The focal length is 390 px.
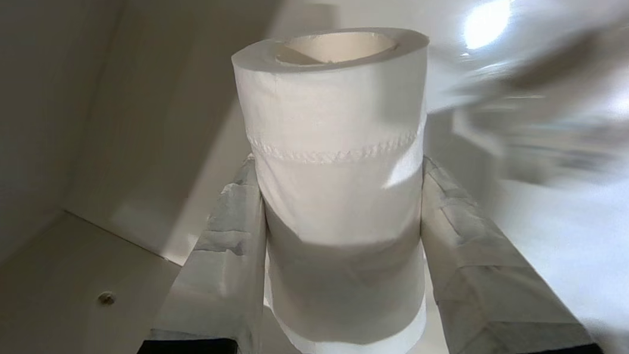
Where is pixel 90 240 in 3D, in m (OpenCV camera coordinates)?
(-0.123, 0.035, 0.207)

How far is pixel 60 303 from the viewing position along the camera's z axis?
0.172 m

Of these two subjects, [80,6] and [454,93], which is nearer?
[80,6]

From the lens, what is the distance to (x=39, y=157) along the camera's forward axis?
155 millimetres

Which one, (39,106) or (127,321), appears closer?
(39,106)

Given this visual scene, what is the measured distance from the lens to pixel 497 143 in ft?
0.609

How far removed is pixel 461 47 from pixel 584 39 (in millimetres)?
48

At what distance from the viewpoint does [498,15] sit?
16.3 cm

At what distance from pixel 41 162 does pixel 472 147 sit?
0.630 ft

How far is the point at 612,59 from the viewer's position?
150 mm

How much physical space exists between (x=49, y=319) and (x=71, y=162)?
7.3 centimetres

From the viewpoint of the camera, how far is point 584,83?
0.494 feet

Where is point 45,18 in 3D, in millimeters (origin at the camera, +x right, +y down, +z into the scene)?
(-83, -49, 118)

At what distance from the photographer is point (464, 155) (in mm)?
190

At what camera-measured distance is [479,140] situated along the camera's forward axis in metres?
0.185

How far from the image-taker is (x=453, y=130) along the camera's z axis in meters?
0.185

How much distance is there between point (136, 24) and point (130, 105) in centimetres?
3.9

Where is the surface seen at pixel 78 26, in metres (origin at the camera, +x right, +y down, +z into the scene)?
(-0.084, -0.053, 0.136)

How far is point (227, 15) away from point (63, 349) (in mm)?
159

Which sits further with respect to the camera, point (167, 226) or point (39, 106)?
point (167, 226)

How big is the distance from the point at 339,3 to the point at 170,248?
16.1 centimetres
